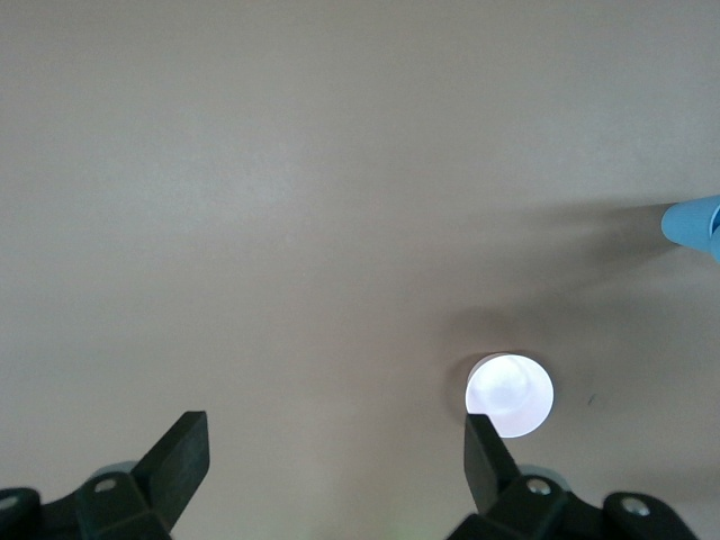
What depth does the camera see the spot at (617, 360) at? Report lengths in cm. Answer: 62.1cm.
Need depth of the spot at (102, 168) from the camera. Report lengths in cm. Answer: 60.5cm.
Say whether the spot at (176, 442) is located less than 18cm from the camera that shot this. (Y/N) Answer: Y.
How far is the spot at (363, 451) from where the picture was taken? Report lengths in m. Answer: 0.654m.
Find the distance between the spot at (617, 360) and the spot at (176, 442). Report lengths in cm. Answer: 65.3cm.
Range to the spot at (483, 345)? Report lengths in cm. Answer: 62.5cm.
